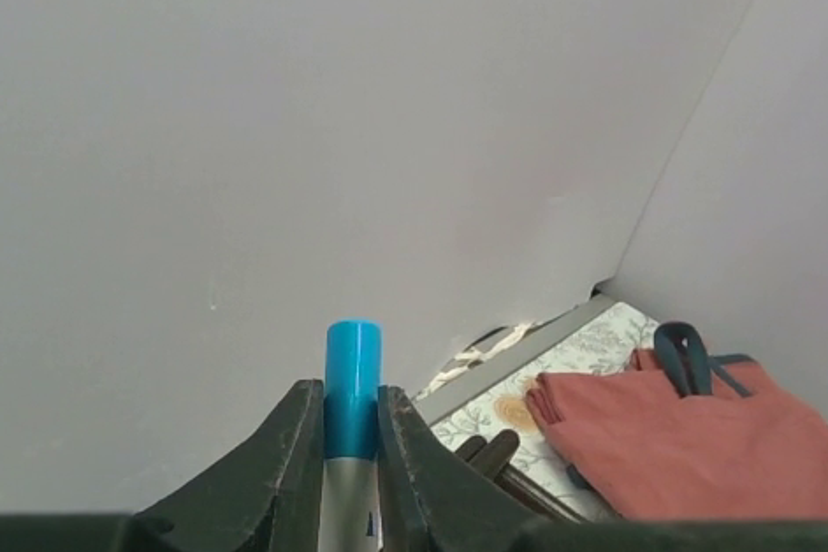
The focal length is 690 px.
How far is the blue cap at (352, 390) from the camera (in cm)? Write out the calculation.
Actual size: about 2.9 cm
Endpoints: (351, 455), (354, 320)
Apparent size = sqrt((354 - 351)^2 + (455 - 320)^2) = 135 px
Distance = focal length * actual size / apparent size = 690 * 2.9 / 135 = 14.8 cm
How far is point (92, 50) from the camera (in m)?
0.220
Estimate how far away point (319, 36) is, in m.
0.290
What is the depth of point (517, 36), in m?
0.400
